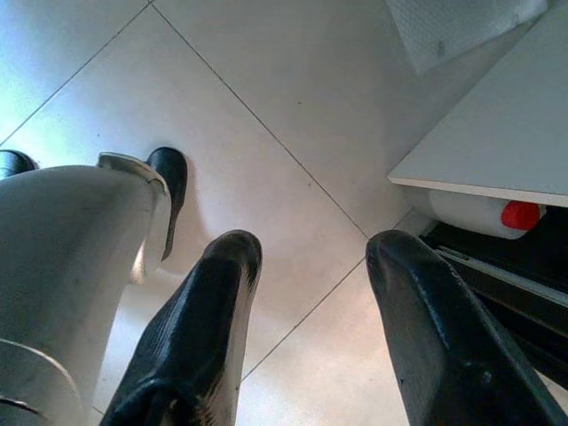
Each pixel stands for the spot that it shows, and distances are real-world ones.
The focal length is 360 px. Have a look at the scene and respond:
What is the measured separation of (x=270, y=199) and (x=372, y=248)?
54.4cm

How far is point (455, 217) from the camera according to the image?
571mm

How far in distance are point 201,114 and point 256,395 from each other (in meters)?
0.541

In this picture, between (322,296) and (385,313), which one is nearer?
(385,313)

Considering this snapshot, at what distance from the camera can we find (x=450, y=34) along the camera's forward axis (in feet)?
2.068

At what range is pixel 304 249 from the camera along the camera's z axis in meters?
0.667

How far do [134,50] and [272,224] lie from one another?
35.9 cm

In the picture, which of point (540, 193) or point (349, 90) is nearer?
point (540, 193)

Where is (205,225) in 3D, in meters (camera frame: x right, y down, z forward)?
(-0.135, 0.029, 0.626)

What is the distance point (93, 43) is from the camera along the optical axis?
535 mm

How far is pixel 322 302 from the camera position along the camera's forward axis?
27.01 inches

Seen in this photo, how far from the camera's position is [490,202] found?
0.481 m

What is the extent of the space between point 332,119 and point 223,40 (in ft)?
0.734

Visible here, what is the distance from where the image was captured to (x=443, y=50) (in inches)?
24.99

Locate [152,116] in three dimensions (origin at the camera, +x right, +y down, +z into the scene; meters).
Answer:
(-0.209, -0.149, 0.572)

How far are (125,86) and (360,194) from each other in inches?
17.34

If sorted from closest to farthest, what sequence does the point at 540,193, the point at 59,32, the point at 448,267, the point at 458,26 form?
the point at 448,267
the point at 540,193
the point at 59,32
the point at 458,26

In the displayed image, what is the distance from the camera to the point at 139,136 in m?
0.574

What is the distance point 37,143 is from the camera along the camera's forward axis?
0.547m

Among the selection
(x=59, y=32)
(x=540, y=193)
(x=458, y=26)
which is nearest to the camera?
(x=540, y=193)

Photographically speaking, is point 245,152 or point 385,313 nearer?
point 385,313

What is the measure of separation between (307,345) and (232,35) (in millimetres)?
575

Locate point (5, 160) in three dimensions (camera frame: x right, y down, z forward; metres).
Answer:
(-0.418, -0.074, 0.537)
